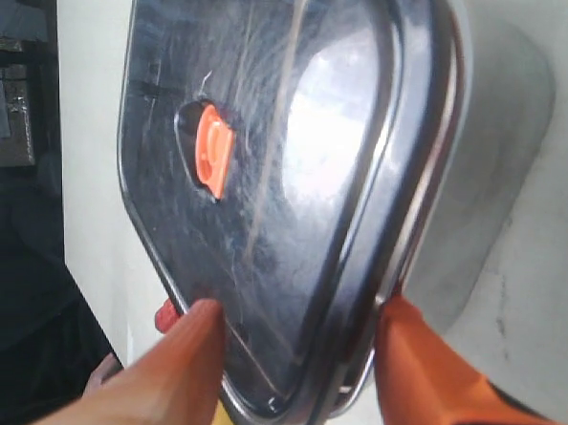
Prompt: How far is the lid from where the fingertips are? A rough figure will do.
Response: Roughly 6 cm.

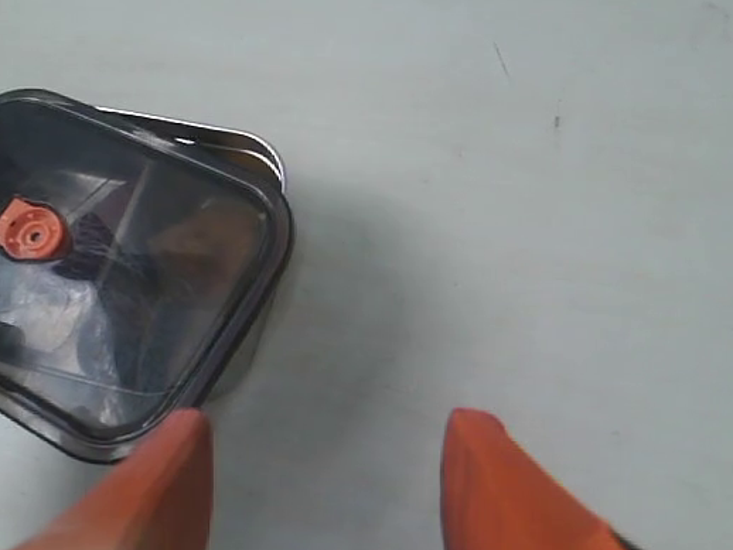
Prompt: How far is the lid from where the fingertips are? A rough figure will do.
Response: Roughly 28 cm.

